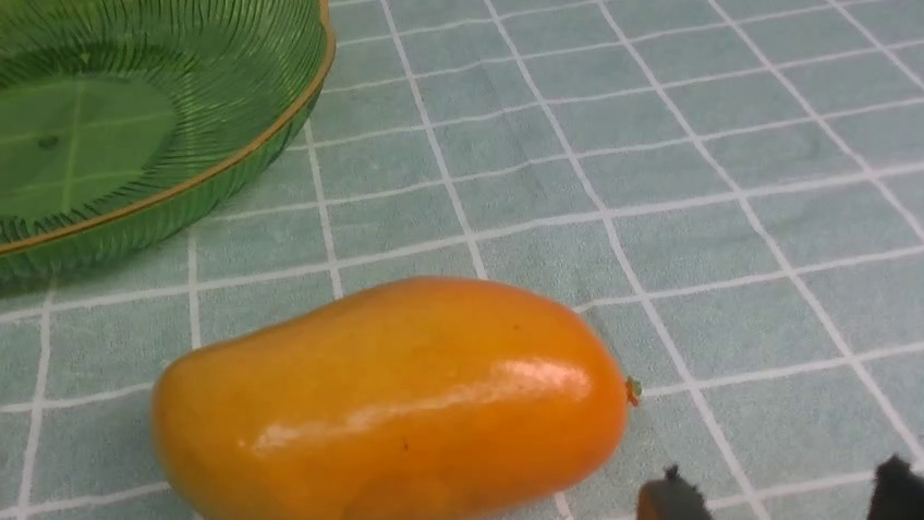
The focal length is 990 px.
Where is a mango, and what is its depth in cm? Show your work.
Location: (373, 423)
Edge pixels: (168, 480), (606, 349)
Size in the image = sqrt((606 - 168)^2 + (480 - 349)^2) = 457 px
True size ≈ 11.1 cm
Depth = focal length * true size / size in the image = 990 * 11.1 / 457 = 24.0 cm
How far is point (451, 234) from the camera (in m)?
0.345
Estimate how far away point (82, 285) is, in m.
0.343
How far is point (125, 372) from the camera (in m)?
0.309
